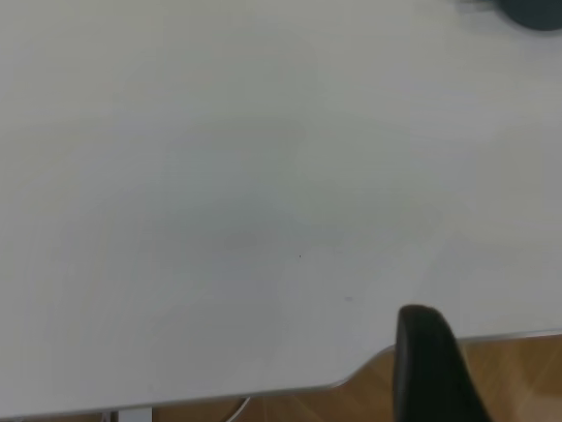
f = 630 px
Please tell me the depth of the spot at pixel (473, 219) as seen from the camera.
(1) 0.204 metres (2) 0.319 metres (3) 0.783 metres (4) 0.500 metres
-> 4
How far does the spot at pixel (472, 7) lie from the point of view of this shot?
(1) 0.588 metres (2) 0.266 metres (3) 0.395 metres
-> 1
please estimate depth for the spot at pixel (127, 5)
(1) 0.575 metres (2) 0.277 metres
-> 1
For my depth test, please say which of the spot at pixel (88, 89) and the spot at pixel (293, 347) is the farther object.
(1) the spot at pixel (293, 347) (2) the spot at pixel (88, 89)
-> 2
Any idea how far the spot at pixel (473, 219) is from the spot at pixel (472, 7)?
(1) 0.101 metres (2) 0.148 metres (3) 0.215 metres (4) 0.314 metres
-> 3
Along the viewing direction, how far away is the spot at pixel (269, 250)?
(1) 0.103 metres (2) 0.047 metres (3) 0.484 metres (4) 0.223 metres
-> 3
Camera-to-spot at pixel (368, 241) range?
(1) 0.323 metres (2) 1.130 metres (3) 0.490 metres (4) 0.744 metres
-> 3
